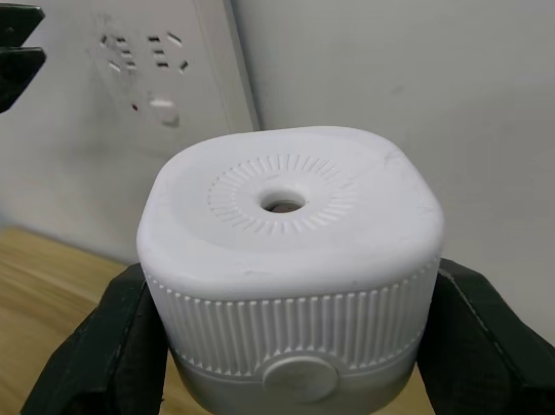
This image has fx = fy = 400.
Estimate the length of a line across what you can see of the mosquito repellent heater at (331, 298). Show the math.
True size ≈ 5.0 cm
Edge pixels: (152, 298), (432, 298)
Size in the image = 432 - 152 = 280 px
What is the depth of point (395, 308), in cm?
6.5
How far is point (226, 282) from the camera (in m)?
0.061
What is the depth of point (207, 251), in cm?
6.5
